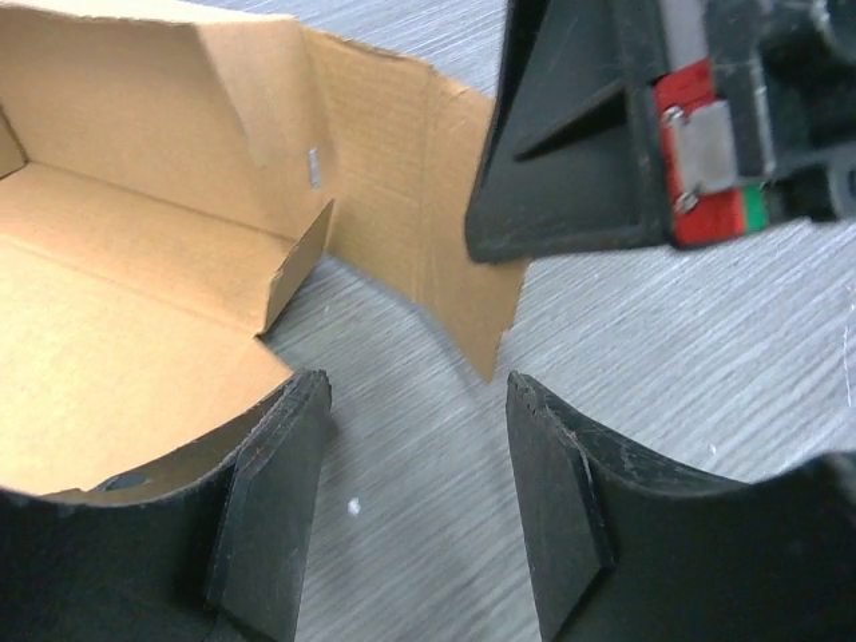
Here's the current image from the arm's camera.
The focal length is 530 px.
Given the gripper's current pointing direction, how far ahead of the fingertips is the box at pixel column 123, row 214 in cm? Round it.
12 centimetres
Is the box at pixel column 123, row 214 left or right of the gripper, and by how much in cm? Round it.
left: 14 centimetres
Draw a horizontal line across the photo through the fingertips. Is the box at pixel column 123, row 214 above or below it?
above
